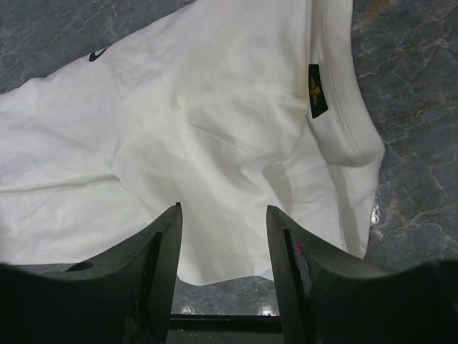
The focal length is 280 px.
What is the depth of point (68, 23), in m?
0.31
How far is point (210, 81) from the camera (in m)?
0.26
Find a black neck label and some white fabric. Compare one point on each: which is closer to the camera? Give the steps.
Black neck label: pixel (318, 105), depth ≈ 22.2 cm
White fabric: pixel (189, 114), depth ≈ 26.8 cm
Compare the depths: 22.2 < 26.8
Answer: black neck label
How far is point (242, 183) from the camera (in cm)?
27.2
